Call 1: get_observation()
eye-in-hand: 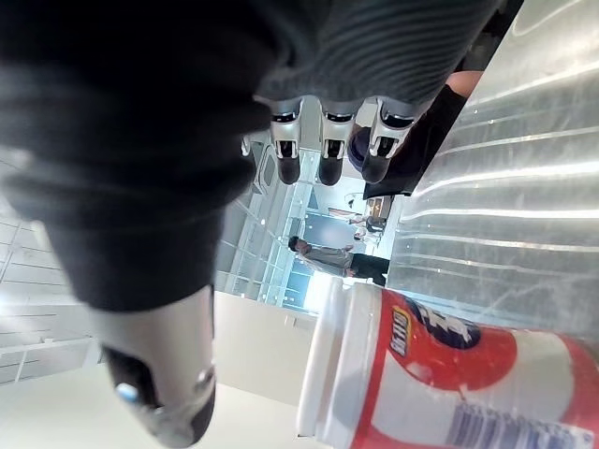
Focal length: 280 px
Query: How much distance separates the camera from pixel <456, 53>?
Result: 7.8 cm
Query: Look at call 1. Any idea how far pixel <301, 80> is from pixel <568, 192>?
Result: 12.2 cm
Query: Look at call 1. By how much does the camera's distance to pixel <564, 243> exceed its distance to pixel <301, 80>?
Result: 2.9 cm
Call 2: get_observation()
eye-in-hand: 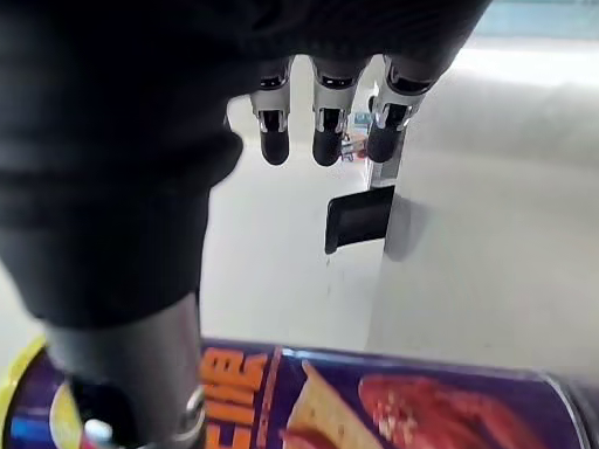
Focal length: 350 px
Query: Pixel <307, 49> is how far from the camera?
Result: 6.6 cm
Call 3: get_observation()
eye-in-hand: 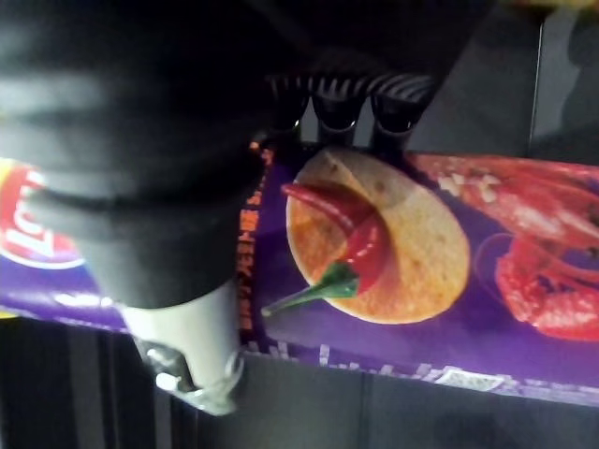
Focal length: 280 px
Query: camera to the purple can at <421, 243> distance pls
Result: 8.4 cm
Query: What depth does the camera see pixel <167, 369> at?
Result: 7.1 cm
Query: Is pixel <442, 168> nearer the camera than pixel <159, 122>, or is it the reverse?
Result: pixel <159, 122>
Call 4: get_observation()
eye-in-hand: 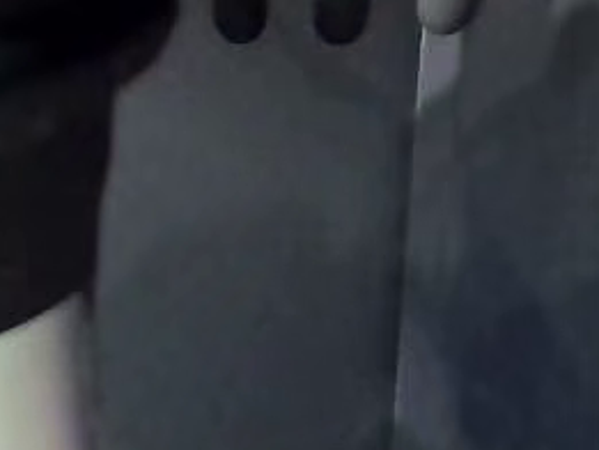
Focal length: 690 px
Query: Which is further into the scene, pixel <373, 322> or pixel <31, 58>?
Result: pixel <373, 322>
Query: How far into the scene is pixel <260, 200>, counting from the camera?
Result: 40.6 cm
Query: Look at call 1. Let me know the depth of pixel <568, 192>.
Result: 11.9 cm
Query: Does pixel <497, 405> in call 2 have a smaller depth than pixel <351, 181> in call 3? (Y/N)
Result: N
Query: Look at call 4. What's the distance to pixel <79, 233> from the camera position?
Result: 6.2 cm
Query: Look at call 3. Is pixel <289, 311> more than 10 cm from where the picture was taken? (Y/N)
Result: N
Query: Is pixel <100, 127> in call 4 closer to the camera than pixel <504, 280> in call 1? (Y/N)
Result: Y
